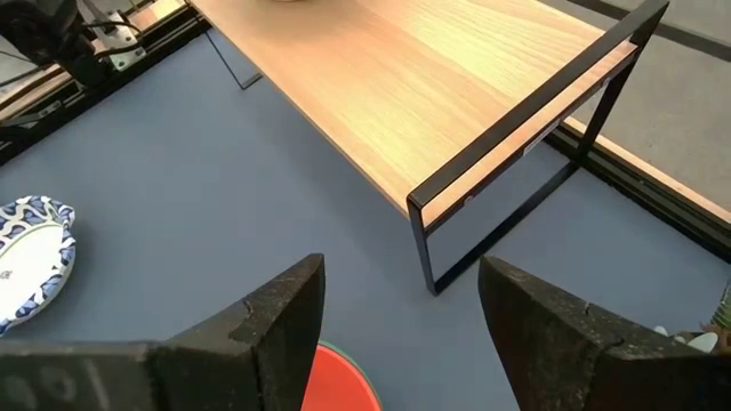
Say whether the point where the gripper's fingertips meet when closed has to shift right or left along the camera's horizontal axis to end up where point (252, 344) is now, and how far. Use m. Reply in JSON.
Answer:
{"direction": "left", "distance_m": 0.030}

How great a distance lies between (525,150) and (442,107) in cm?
6.7

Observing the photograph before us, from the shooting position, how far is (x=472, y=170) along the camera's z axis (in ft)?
0.770

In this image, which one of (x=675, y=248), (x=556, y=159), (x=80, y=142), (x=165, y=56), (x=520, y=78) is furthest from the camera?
(x=165, y=56)

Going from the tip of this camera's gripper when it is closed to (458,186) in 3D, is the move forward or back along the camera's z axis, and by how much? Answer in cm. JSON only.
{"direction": "forward", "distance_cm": 12.3}

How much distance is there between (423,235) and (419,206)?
37 millimetres

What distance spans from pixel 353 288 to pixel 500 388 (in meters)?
0.160

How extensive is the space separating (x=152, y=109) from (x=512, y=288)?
0.646 meters

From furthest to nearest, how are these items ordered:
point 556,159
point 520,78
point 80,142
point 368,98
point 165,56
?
point 165,56, point 80,142, point 556,159, point 368,98, point 520,78

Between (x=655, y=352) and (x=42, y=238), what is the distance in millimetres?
622

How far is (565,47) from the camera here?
0.267 m

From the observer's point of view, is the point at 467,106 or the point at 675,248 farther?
the point at 675,248

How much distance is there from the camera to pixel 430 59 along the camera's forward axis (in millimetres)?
300

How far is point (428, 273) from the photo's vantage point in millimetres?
299

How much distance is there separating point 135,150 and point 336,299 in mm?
395

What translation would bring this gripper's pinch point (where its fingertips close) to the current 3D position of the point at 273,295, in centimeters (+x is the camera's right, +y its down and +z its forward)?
(-3.2, 0.0, -2.8)

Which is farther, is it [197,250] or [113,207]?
[113,207]

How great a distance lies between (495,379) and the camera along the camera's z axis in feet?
1.029

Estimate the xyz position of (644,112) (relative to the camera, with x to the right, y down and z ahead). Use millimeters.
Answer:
(989, -347, 1322)

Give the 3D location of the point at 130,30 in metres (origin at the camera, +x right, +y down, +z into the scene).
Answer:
(-0.424, -0.316, 0.650)

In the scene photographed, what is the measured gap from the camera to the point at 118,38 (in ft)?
2.074

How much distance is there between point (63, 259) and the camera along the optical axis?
1.331 feet

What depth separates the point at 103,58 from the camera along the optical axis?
0.605 m

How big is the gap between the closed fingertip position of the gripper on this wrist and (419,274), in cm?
26.8

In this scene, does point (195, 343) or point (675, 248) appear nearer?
point (195, 343)

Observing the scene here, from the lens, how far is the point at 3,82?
2.114ft

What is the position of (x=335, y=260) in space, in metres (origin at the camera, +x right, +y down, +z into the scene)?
(-0.037, 0.056, 0.395)
